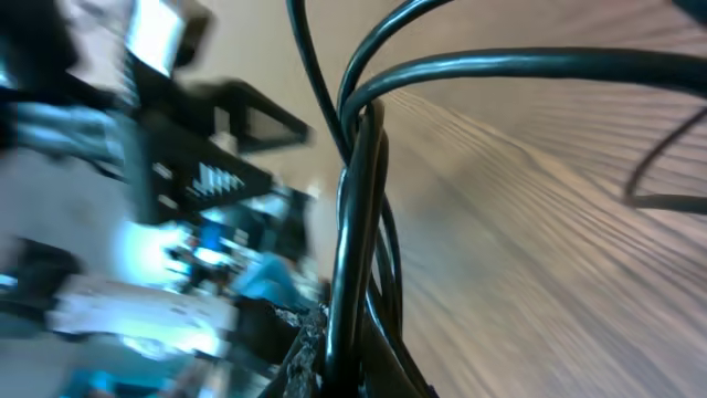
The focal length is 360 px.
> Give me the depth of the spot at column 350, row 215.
Depth: 76 mm.
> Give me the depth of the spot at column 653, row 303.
Depth: 189 mm.
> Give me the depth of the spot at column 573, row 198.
Depth: 253 mm.
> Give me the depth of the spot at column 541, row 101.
Depth: 314 mm.
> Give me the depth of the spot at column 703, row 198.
Depth: 184 mm.
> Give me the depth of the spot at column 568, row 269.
Depth: 239 mm.
